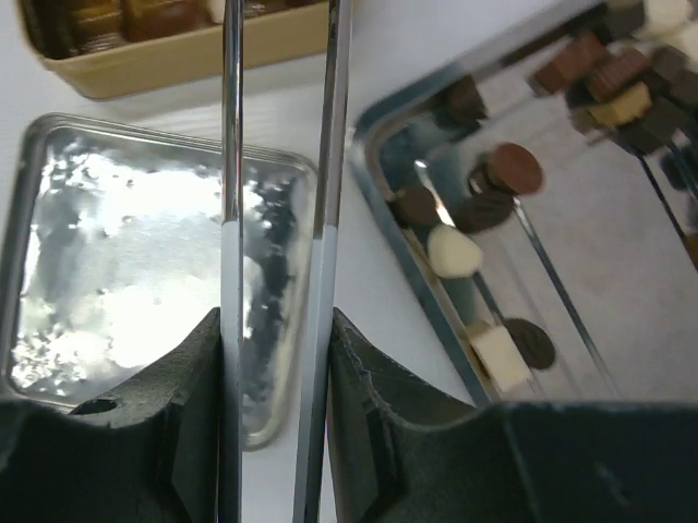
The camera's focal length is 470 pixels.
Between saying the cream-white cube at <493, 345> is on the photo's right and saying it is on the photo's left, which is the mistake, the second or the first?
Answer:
the second
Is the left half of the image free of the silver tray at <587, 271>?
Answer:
yes
